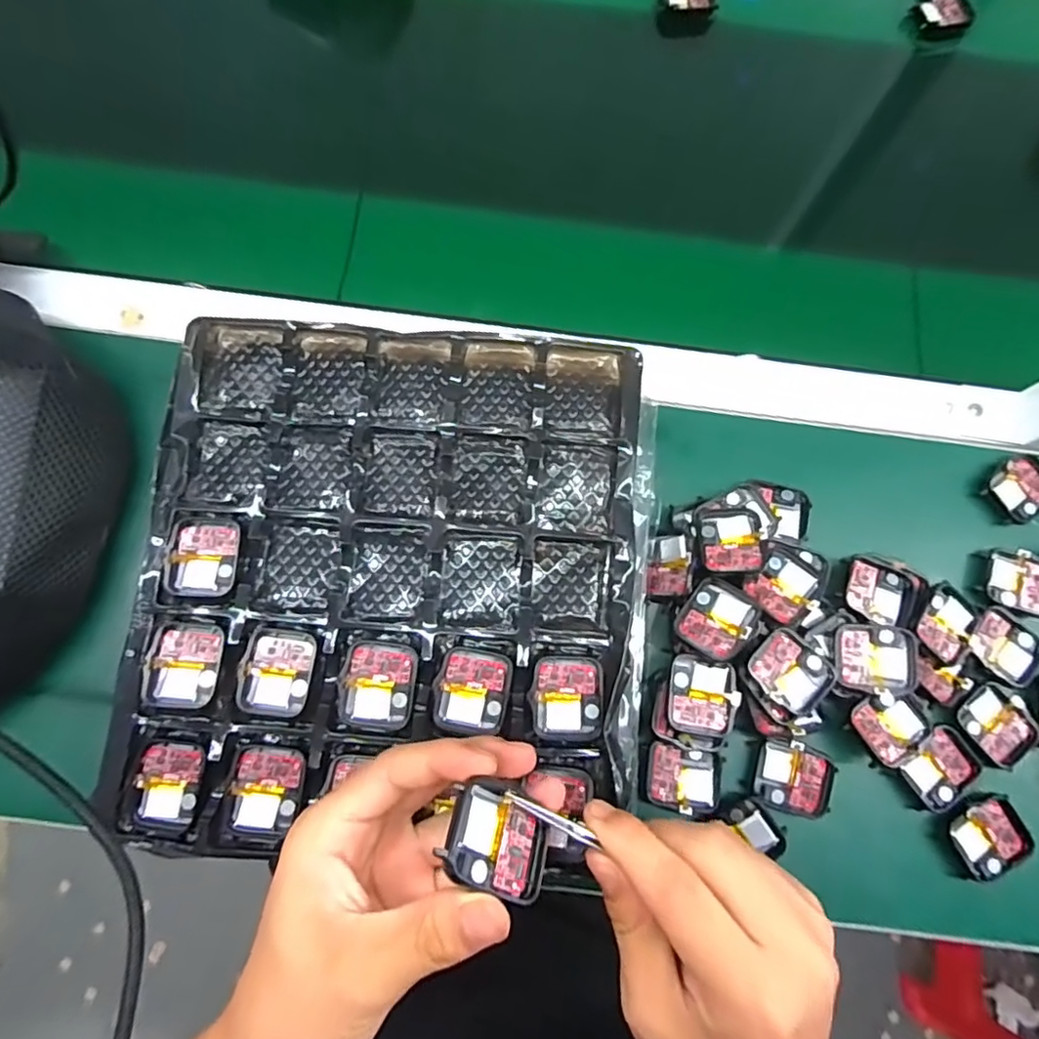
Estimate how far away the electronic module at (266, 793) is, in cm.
29.3
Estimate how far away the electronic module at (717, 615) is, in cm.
33.5
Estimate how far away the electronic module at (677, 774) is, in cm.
33.7
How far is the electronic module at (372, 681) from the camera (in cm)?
29.9
